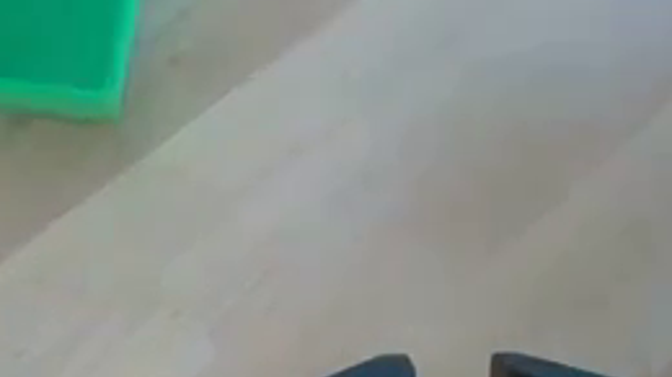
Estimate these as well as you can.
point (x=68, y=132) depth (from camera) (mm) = 390
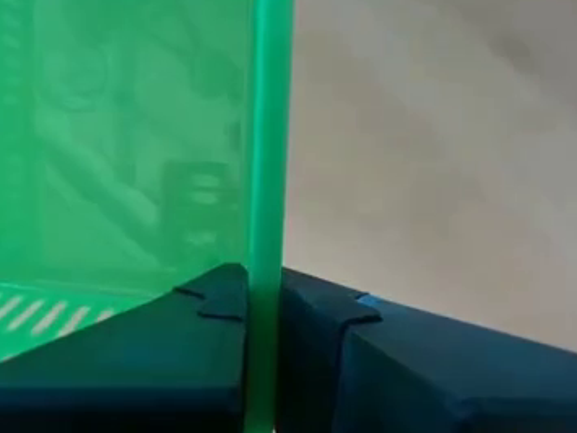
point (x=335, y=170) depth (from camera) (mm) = 262
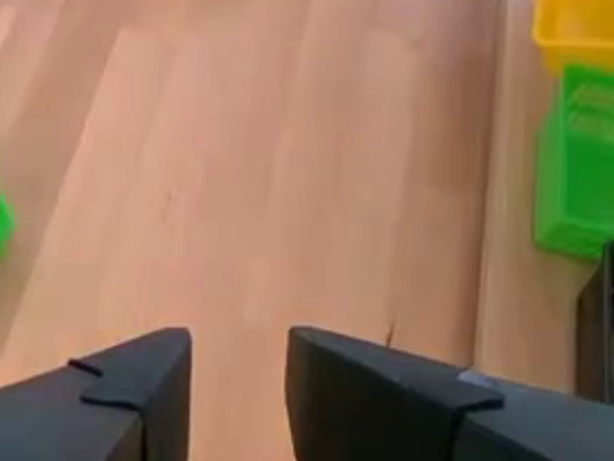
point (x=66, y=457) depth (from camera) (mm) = 50
